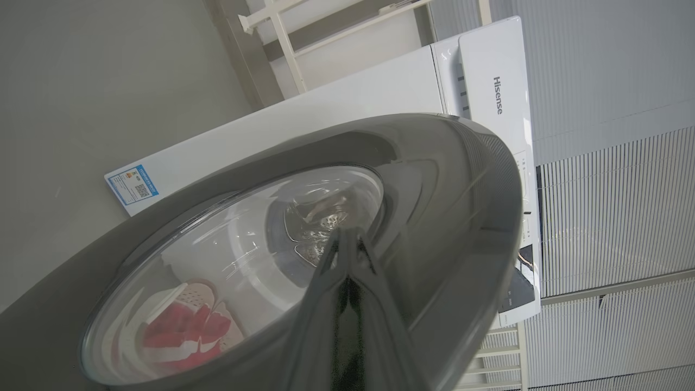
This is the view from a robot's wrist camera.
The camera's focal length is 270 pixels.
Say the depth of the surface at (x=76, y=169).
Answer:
511 mm
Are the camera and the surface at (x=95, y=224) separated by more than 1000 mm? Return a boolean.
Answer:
False
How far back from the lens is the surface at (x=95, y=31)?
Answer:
571 mm
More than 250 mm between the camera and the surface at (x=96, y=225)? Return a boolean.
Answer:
True
